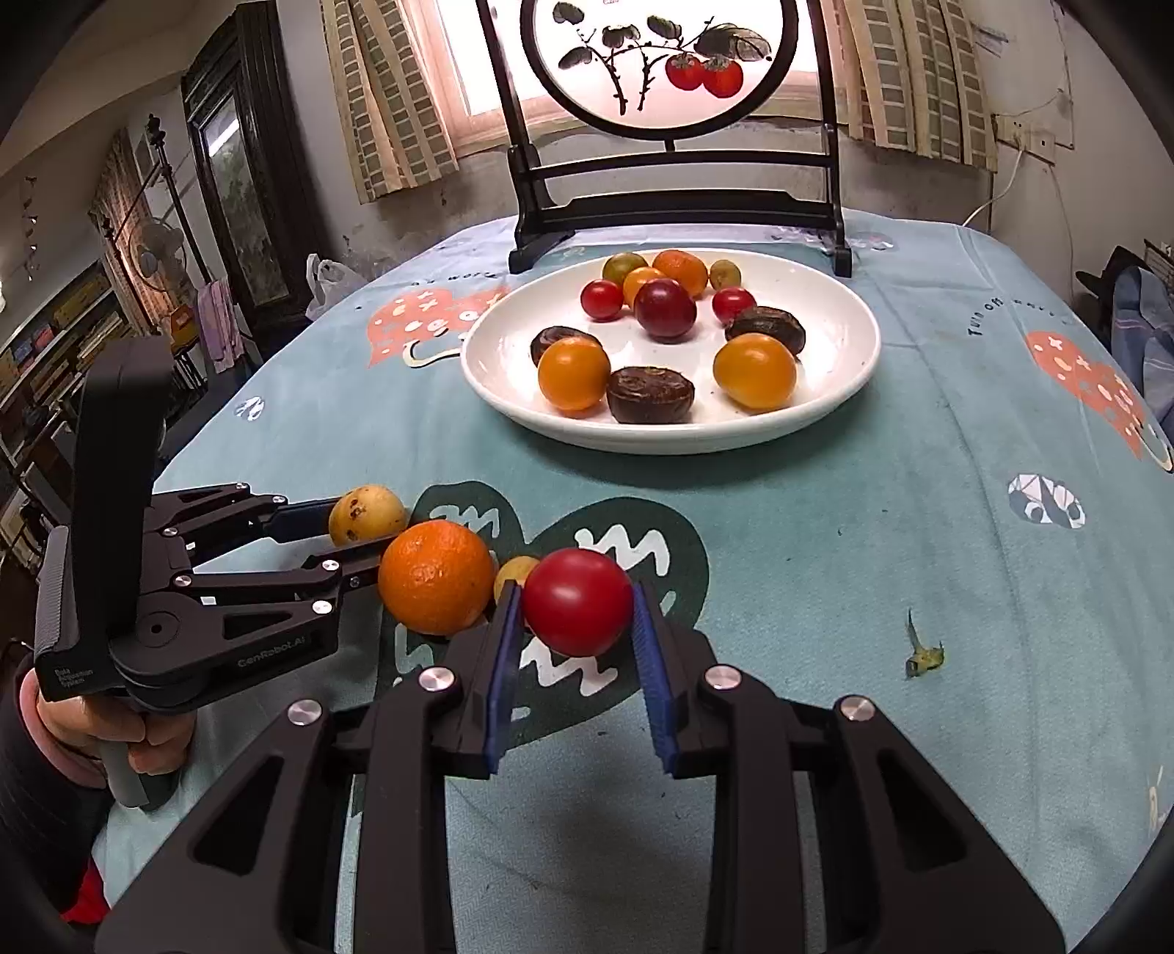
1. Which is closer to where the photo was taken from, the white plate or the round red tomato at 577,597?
the round red tomato
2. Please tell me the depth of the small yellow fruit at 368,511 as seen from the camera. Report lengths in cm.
approx. 18.8 centimeters
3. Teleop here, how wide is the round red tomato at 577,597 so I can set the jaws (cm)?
approx. 2.9 centimeters
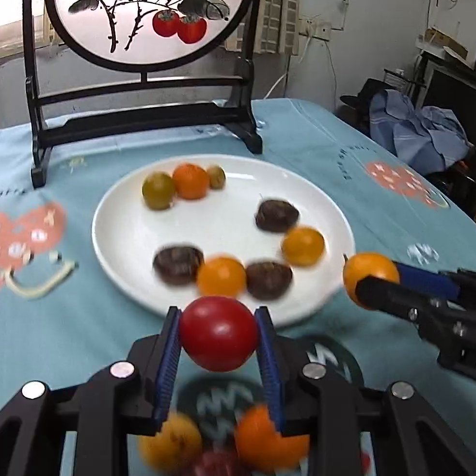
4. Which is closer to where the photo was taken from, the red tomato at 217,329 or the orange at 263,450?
the red tomato
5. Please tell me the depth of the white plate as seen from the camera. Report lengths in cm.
approx. 29.1 centimeters
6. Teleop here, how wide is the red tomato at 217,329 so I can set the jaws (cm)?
approx. 2.9 centimeters
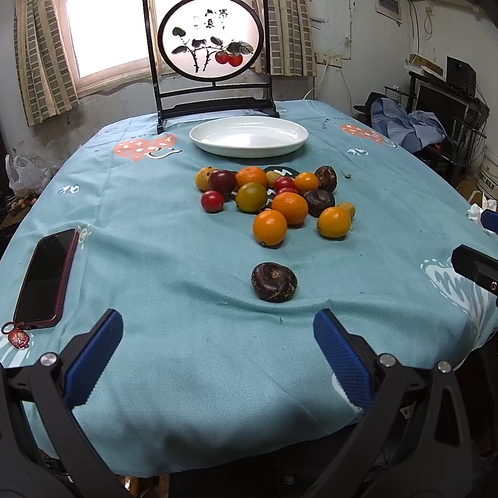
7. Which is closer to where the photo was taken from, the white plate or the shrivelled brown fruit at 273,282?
the shrivelled brown fruit
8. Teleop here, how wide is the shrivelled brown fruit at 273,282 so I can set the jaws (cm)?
approx. 4.2 centimeters
